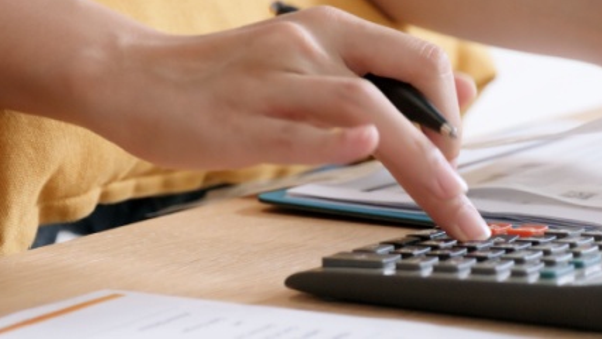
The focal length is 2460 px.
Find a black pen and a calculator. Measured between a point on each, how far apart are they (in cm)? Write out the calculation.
Black pen: at (396, 92), depth ≈ 82.8 cm
Calculator: at (571, 270), depth ≈ 74.7 cm
Difference in the image plane ≈ 6.9 cm
Depth difference = 82.8 − 74.7 = 8.1 cm
Straight-line distance = √(difference in the image plane² + depth difference²) = √(6.9² + 8.1²) = 10.6 cm
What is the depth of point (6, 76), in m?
0.885
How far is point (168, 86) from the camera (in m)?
0.847
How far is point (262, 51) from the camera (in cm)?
83.1
